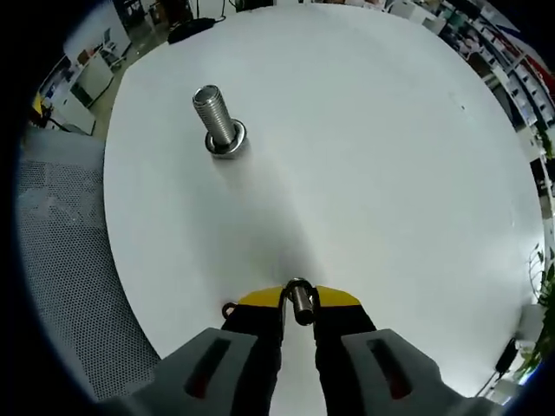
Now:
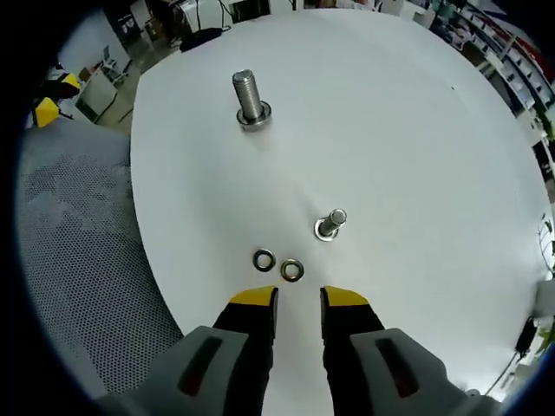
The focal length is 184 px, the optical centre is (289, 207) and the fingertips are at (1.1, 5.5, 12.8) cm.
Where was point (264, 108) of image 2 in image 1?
[238, 130]
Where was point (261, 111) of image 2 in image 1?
[234, 135]
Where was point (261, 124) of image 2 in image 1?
[234, 151]
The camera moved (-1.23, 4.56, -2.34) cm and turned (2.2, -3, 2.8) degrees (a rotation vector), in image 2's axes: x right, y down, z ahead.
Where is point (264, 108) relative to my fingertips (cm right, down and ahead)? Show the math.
Same point in image 1: (238, 130)
Lens distortion: too large to triangulate
Depth ≈ 16.8 cm
Right of the camera ≈ -2.5 cm
Down from the camera ≈ -10.2 cm
Offset = (right, down, depth) − fingertips = (-2.5, -10.2, 16.8) − (1.1, 5.5, 12.8) = (-3.6, -15.7, 4.0) cm
Between the fingers? no
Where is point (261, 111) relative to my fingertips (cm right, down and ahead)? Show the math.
Same point in image 1: (234, 135)
Lens distortion: too large to triangulate
Depth ≈ 16.5 cm
Right of the camera ≈ -2.8 cm
Down from the camera ≈ -9.7 cm
Offset = (right, down, depth) − fingertips = (-2.8, -9.7, 16.5) − (1.1, 5.5, 12.8) = (-3.9, -15.2, 3.7) cm
Between the fingers? no
